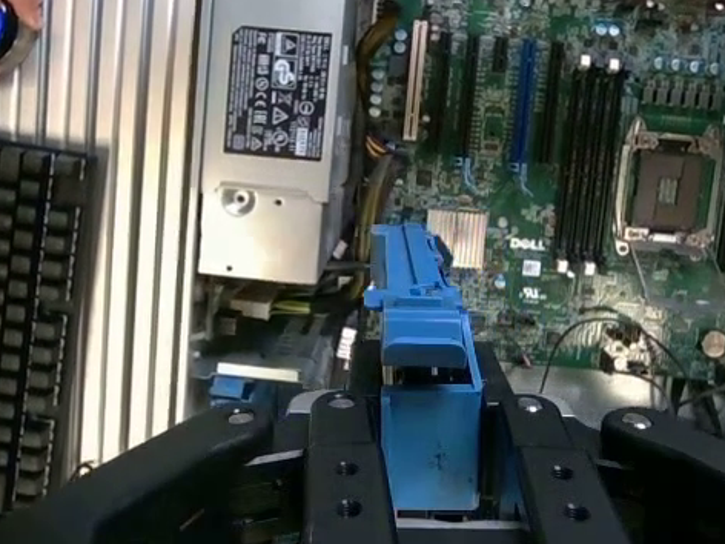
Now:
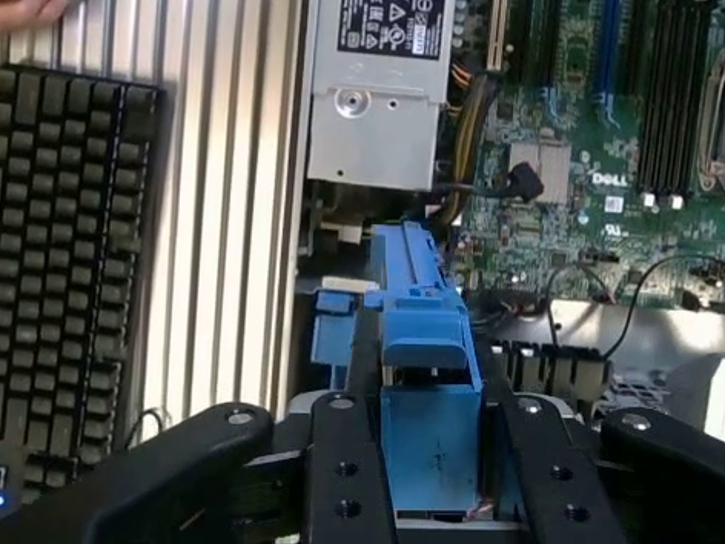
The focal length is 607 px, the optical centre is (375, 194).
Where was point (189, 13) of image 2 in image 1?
[120, 80]
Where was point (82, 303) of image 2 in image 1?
[14, 365]
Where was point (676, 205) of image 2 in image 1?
[589, 271]
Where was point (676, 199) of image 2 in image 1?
[589, 265]
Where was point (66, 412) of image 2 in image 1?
[0, 470]
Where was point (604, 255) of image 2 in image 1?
[522, 318]
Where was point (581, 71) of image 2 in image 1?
[498, 139]
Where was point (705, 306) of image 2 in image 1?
[621, 367]
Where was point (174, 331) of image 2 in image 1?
[109, 387]
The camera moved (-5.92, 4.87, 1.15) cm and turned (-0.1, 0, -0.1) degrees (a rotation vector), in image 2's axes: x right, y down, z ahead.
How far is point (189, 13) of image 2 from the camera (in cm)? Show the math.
Match in image 1: (120, 80)
Lens distortion: small
Corrected for the turn = (120, 80) rotated by (0.1, 0, 0.1) degrees = (120, 78)
Disparity in x = 120 - 189 = -69 px
Pixels from centre = 120 - 375 = -255 px
Depth = (focal length × move right - pixels from centre × move ahead) / disparity = (607 × (-5.92) - (-255) × 1.15) / (-69) = (-3593.44 - (-293.25)) / (-69) = -3300.19 / (-69) = 47.8 cm
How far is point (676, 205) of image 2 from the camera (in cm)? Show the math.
Match in image 1: (589, 271)
Lens distortion: small
Corrected for the turn = (589, 271) rotated by (0.1, 0, 0.1) degrees = (589, 270)
Disparity in x = 589 - 676 = -87 px
Pixels from centre = 589 - 375 = 214 px
Depth = (focal length × move right - pixels from centre × move ahead) / disparity = (607 × (-5.92) - 214 × 1.15) / (-87) = (-3593.44 - 246.1) / (-87) = -3839.54 / (-87) = 44.1 cm
